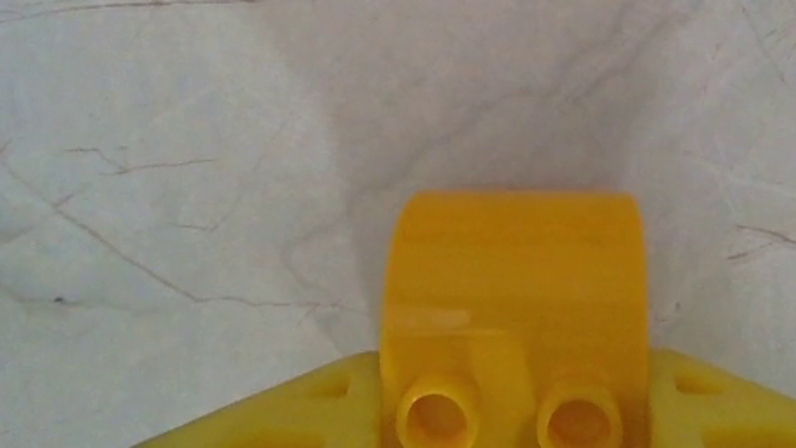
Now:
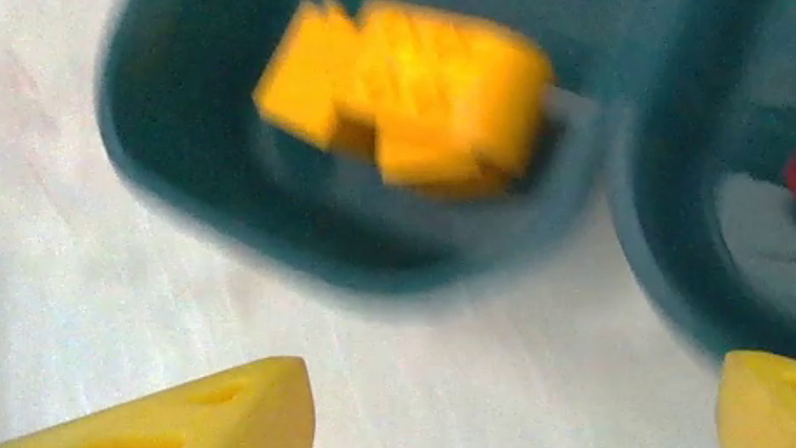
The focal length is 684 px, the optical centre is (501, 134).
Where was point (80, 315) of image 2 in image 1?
out of view
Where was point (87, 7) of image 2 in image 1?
out of view
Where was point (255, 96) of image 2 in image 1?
out of view
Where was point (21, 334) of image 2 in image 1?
out of view
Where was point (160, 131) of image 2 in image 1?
out of view
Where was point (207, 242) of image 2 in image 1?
out of view
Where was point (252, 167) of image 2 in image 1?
out of view
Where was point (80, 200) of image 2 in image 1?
out of view
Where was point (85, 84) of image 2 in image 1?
out of view
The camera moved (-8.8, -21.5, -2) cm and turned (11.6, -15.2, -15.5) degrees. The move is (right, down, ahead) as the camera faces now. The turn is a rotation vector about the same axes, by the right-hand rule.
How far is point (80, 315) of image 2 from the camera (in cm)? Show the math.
In image 1: out of view, so can't triangulate
Depth by eye ≈ 27.6 cm
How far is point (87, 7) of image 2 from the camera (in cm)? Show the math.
In image 1: out of view, so can't triangulate
Depth by eye ≈ 32.5 cm
